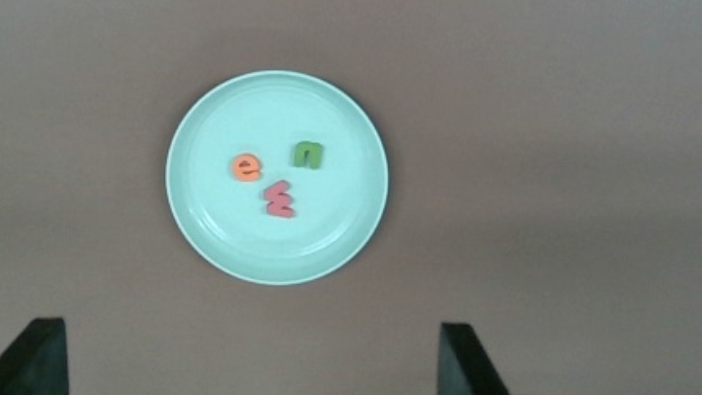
Along the gripper's pointing direction, how far is the fingertip plane from the mint-green plate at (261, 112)? A rough figure will do.
Answer: Looks like 0.41 meters.
